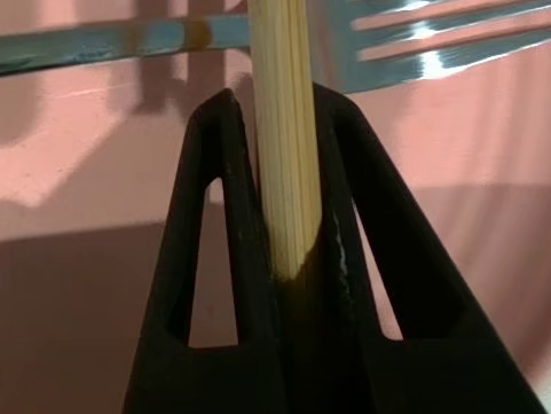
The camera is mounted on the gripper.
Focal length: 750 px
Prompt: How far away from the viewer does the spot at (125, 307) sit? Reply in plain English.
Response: The depth of the spot at (125, 307) is 139 millimetres.

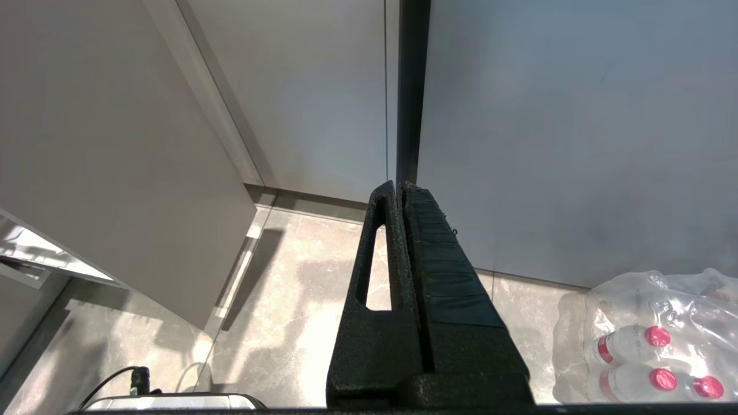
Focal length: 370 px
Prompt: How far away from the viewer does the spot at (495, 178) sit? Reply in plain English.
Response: The depth of the spot at (495, 178) is 556 millimetres.

